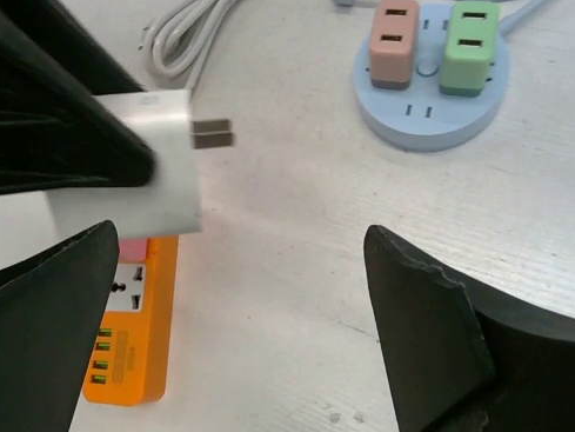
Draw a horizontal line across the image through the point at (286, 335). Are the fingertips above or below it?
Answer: above
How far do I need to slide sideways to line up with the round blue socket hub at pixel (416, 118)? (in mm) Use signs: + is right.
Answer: 109
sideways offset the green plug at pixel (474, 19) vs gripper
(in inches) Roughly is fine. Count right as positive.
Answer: 5
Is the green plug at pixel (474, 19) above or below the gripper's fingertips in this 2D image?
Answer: above
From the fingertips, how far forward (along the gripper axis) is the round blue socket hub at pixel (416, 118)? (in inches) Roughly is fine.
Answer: 6
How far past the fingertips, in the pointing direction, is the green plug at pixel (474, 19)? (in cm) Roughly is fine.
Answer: 16
